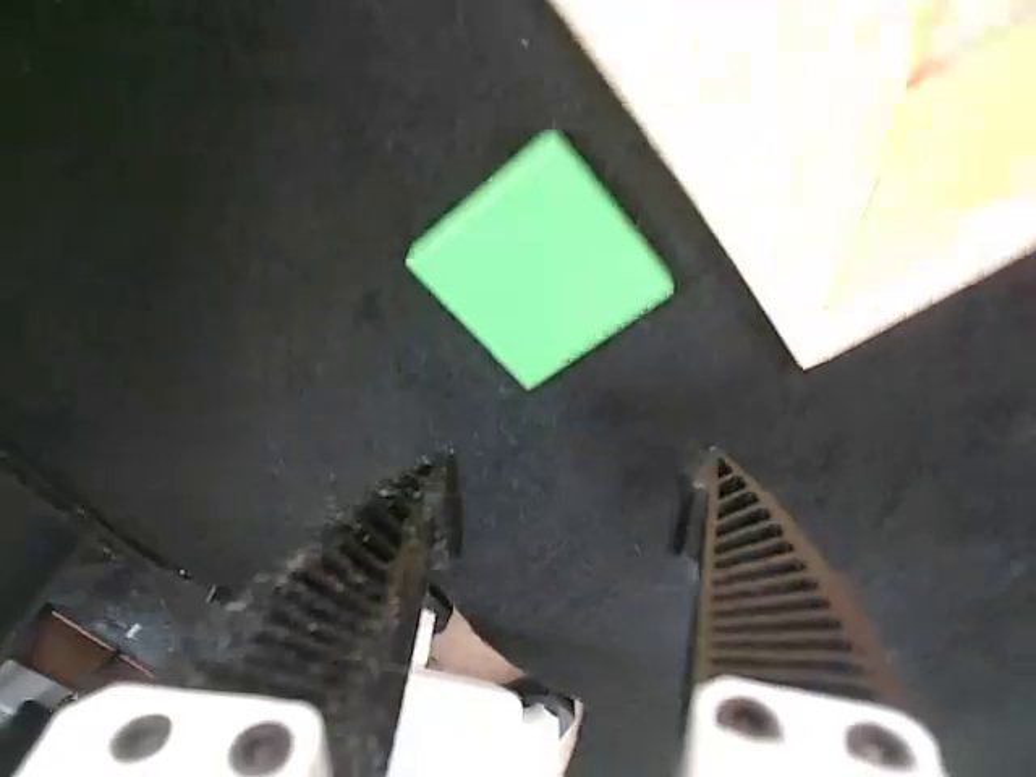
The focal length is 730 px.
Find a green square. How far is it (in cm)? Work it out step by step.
Pixel: (539, 258)
Endpoints: (476, 189), (603, 342)
Apparent size = sqrt((603 - 476)**2 + (342 - 189)**2) = 199 px
Actual size ~ 3.8 cm
Distance = focal length * actual size / apparent size = 730 * 3.8 / 199 = 13.9 cm
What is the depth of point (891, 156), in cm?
12.6
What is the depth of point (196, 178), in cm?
13.9
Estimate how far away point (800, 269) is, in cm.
13.7
